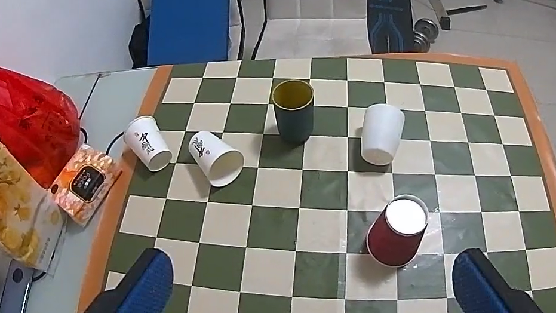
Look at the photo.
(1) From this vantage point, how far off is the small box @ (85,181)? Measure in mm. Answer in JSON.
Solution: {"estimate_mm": 583}
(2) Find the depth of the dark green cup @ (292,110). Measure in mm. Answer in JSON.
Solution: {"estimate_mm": 599}
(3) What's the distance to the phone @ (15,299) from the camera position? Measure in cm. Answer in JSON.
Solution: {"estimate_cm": 48.6}
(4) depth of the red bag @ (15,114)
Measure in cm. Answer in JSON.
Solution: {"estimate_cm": 53.2}
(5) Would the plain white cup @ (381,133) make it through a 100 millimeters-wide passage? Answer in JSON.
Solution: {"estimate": true}
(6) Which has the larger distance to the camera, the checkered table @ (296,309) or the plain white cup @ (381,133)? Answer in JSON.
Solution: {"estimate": "plain white cup"}
